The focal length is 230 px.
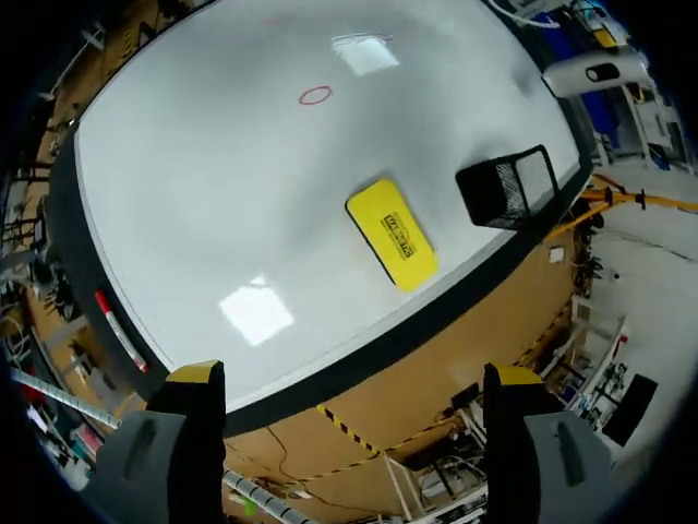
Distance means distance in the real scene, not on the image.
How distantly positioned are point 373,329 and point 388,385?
119.3cm

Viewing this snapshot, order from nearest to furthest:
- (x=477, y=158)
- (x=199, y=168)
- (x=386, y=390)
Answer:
(x=199, y=168) → (x=477, y=158) → (x=386, y=390)

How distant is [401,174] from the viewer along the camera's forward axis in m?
0.23

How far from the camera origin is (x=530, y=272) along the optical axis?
1.29 m

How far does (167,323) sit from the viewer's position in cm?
20.9

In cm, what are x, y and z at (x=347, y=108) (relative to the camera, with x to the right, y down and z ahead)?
(-0.8, -16.9, 20.3)

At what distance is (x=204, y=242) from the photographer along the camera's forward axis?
20.3 cm

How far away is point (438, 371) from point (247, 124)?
5.009 ft

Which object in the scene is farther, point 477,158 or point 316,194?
point 477,158

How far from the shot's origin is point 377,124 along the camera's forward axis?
0.700ft

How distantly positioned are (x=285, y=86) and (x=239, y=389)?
0.37m

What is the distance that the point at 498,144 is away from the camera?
24.4 centimetres

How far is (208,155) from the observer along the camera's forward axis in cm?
18.5

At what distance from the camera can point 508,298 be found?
129.0 centimetres

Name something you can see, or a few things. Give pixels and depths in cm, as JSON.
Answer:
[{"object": "whiteboard", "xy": [219, 197], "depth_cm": 19.8}, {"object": "holder", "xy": [513, 186], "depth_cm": 16.7}]

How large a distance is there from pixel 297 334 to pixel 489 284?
261 mm

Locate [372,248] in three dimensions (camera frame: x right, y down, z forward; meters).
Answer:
(0.017, -0.018, 0.221)

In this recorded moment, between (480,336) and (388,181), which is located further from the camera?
(480,336)
